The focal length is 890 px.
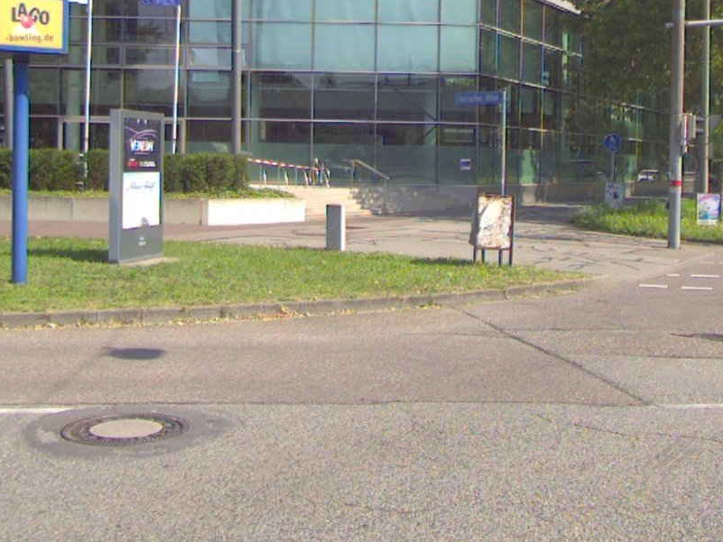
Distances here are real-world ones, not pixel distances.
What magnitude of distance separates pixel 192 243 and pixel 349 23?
2153cm

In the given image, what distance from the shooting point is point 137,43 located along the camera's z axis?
42.8m

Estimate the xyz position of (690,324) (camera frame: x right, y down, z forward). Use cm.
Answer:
(383, 57, 1073)

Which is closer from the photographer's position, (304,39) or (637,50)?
(637,50)

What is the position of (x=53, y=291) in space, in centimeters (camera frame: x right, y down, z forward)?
(-371, 24, 1062)

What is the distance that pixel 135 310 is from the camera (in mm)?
10163

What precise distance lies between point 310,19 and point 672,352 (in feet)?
95.7

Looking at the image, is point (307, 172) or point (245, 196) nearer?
point (245, 196)

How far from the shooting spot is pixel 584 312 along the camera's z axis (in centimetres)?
1128

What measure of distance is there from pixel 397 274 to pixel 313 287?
1.66 m

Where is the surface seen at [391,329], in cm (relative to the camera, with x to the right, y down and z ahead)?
(31, 60, 977)

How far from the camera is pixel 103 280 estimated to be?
1166 cm

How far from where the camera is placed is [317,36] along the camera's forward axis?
1408 inches

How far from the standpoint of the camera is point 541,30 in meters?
50.4

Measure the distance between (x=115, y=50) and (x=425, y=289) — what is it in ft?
88.1

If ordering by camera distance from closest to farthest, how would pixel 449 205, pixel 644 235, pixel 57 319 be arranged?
pixel 57 319 < pixel 644 235 < pixel 449 205

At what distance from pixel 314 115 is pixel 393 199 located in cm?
606

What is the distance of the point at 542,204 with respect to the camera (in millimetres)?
35754

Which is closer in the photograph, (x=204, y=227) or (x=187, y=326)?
(x=187, y=326)

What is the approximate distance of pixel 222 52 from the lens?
3553 cm

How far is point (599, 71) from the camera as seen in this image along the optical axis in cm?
3208

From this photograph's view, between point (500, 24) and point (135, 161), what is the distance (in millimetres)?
43174

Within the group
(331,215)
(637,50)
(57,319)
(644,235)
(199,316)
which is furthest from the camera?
(637,50)
